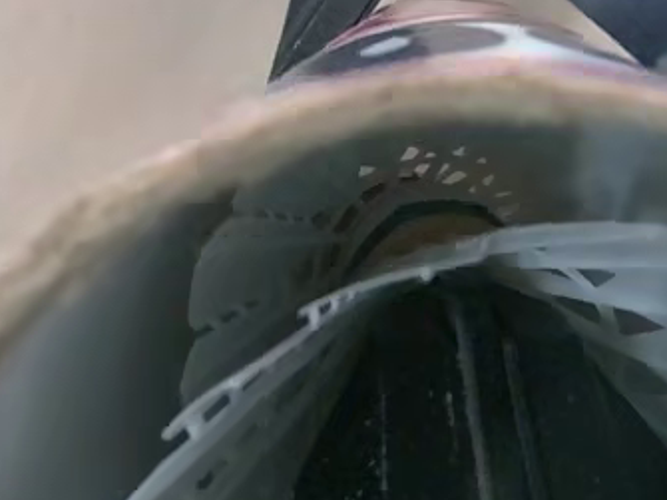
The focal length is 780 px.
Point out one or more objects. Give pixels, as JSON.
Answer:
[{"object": "white shuttlecock", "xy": [333, 273]}]

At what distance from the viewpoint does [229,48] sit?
6.73 inches

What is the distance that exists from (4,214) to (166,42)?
4.8cm

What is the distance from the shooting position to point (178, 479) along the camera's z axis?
0.220 ft

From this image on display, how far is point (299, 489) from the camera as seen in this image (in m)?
0.063

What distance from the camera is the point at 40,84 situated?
163 mm

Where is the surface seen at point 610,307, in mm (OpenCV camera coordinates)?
(31, 6, 86)

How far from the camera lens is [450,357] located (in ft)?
0.233

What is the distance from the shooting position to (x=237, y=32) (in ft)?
0.562

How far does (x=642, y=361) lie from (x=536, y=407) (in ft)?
0.084

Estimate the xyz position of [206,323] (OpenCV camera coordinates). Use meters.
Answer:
(-0.012, 0.007, 0.077)

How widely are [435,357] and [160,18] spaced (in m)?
0.122

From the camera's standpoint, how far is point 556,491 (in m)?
0.058

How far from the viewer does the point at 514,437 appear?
62 mm
